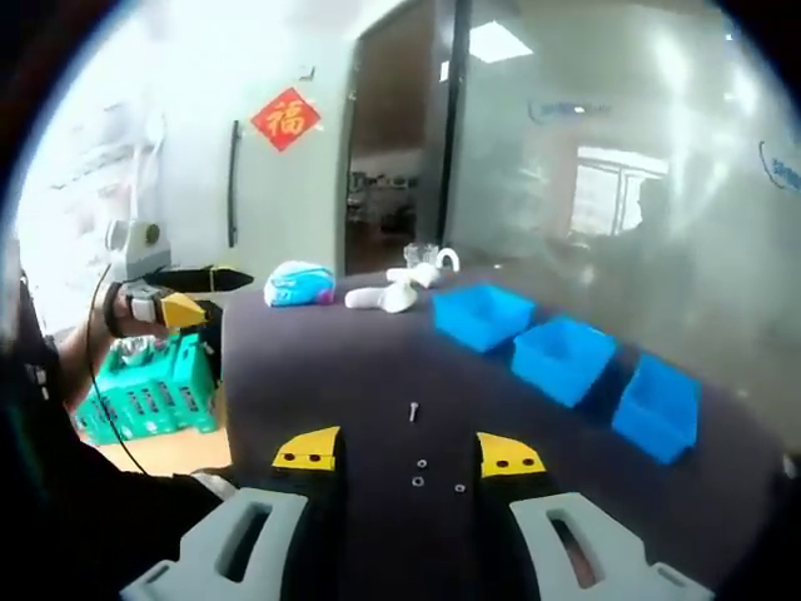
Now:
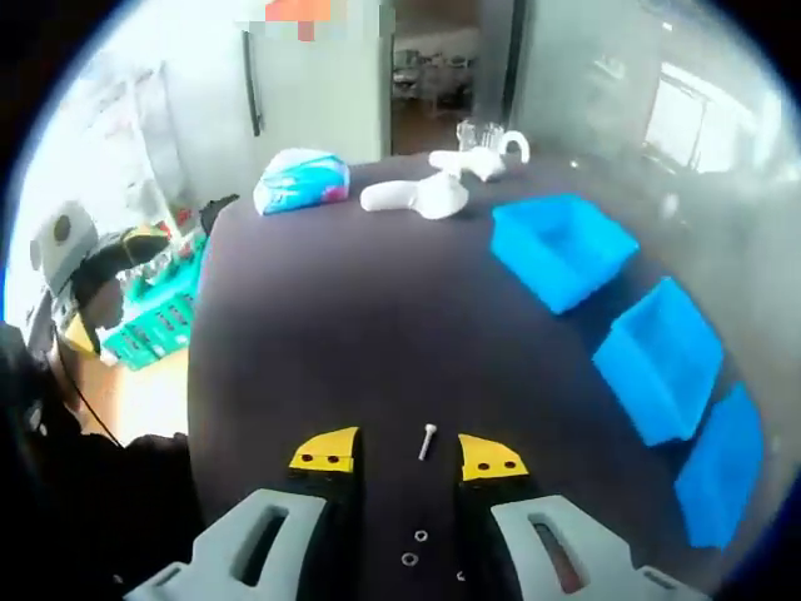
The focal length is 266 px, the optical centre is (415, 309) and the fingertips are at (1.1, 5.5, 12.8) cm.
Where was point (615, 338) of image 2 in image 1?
[521, 350]
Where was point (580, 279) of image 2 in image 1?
[496, 330]
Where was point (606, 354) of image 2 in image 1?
[518, 361]
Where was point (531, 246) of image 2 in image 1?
[462, 316]
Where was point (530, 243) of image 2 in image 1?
[461, 315]
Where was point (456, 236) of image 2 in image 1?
[410, 320]
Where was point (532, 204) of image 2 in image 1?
[459, 292]
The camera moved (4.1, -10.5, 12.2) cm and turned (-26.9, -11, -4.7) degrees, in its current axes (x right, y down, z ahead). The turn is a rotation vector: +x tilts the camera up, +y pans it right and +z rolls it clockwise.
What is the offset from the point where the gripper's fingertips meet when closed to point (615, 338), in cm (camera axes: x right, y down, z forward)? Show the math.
Match in image 1: (521, 350)
Lens distortion: large, but it has little effect on this depth
With the camera's turn undone = (521, 350) rotated by (26.9, 11, 4.7) degrees = (593, 232)
Disparity in y = 232 - 338 = -106 px
Pixels from centre = 232 - 309 = -77 px
Depth = (focal length * move down - pixels from centre * move ahead) / disparity = (266 * (-10.5) - (-77) * 12.2) / (-106) = (-2793 - (-939.4)) / (-106) = -1853.6 / (-106) = 17.5 cm
Right of the camera: about 16.6 cm
Down from the camera: about 2.4 cm
From the fingertips = (right, down, depth) - fingertips = (16.6, 2.4, 17.5) - (1.1, 5.5, 12.8) = (15.5, -3.1, 4.7) cm
Between the fingers? no
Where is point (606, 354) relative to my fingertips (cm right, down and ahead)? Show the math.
Match in image 1: (518, 361)
Lens distortion: large, but it has little effect on this depth
With the camera's turn undone = (518, 361) rotated by (26.9, 11, 4.7) degrees = (585, 244)
Disparity in y = 244 - 354 = -110 px
Pixels from centre = 244 - 309 = -65 px
Depth = (focal length * move down - pixels from centre * move ahead) / disparity = (266 * (-10.5) - (-65) * 12.2) / (-110) = (-2793 - (-793)) / (-110) = -2000 / (-110) = 18.2 cm
Right of the camera: about 16.3 cm
Down from the camera: about 3.9 cm
From the fingertips = (right, down, depth) - fingertips = (16.3, 3.9, 18.2) - (1.1, 5.5, 12.8) = (15.2, -1.6, 5.4) cm
Between the fingers? no
